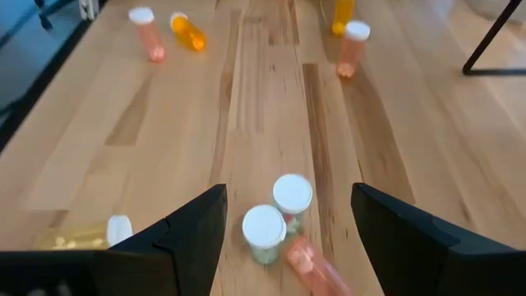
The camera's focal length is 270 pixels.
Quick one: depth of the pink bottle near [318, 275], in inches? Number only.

7.9

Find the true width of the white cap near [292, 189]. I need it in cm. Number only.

2.5

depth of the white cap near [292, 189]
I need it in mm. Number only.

177

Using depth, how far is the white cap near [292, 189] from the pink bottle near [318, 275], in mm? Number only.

76

